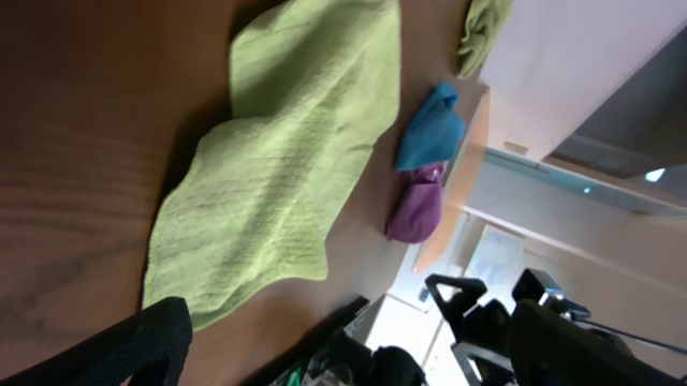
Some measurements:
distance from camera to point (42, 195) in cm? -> I'd estimate 14.1 cm.
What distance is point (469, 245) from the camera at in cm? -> Estimated at 360.8 cm.
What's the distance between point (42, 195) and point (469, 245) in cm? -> About 377.7 cm, straight-line.
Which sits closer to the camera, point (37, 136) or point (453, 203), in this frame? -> Point (37, 136) is closer.
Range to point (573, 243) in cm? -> Close to 300.3 cm.
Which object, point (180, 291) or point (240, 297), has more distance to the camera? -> It would be point (240, 297).
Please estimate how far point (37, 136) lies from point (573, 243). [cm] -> It comes to 358.4 cm.
